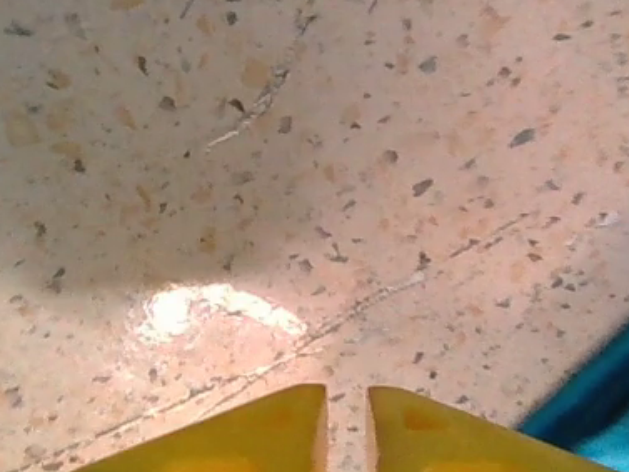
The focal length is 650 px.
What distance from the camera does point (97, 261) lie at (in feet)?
0.302

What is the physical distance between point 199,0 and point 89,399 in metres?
0.065

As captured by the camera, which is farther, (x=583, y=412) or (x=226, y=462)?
(x=583, y=412)

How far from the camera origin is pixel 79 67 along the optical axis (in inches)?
3.01

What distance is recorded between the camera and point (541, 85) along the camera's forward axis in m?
0.099

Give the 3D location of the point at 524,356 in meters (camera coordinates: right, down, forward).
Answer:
(0.044, 0.025, 0.137)

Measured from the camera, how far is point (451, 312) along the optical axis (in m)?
0.122

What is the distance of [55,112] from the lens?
7.9 cm

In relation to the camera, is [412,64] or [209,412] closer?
[412,64]

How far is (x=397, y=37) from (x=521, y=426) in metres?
0.103

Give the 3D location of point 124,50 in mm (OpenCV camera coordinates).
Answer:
(-23, -22, 77)

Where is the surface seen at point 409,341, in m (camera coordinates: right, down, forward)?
(0.018, 0.019, 0.123)

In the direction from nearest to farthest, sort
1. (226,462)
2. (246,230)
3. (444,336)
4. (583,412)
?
(226,462)
(246,230)
(444,336)
(583,412)

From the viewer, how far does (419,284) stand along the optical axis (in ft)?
0.378

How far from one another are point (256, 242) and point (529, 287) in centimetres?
5.8

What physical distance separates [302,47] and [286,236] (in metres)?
0.030

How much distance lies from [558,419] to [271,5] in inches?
4.74

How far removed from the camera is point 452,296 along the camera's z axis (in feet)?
0.393

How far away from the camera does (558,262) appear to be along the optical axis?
124 mm

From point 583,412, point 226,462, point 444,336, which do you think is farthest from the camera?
point 583,412

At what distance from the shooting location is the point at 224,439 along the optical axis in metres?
0.076

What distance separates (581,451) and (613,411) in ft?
0.041
